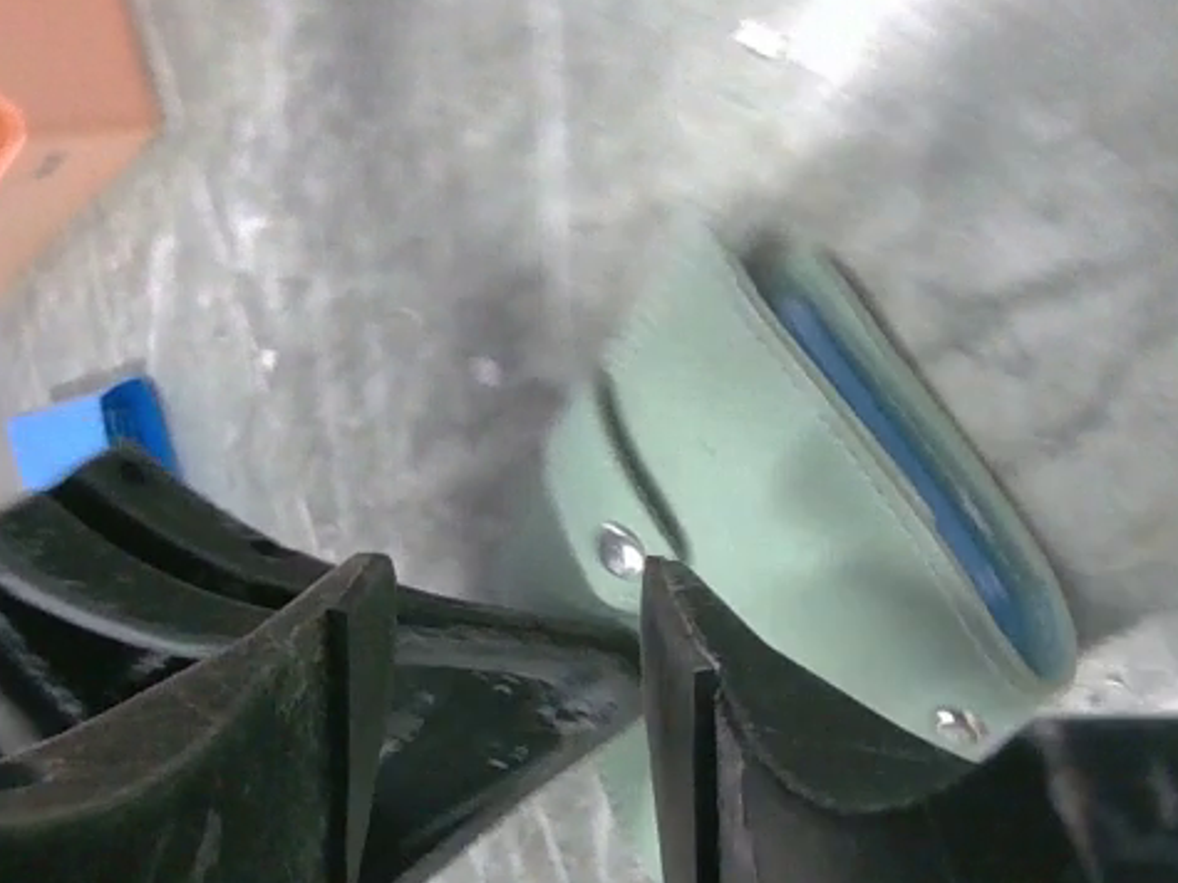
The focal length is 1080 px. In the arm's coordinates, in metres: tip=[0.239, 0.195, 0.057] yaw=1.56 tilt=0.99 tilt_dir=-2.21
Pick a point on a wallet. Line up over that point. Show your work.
Wallet: pixel (760, 457)
Going straight down, the gripper lands at: (769, 492)
Offset right in the image: about -0.003 m
Offset up in the image: about 0.005 m
Image right, in the arm's axes = (cos(yaw), sin(yaw)) = (cos(1.56), sin(1.56)) = (0.011, 1.000)
Image up, in the arm's axes = (-sin(yaw), cos(yaw)) = (-1.000, 0.011)
Move = offset right * image right + offset up * image up = -0.003 * (0.011, 1.000) + 0.005 * (-1.000, 0.011) = (-0.005, -0.003) m
Goal = tip + move = (0.239, 0.195) + (-0.005, -0.003) = (0.234, 0.192) m
Length of the move = sqrt((-0.005)^2 + (-0.003)^2) = 0.006 m
Already lined up (within 0.02 m)? 0.006 < 0.02, so yes
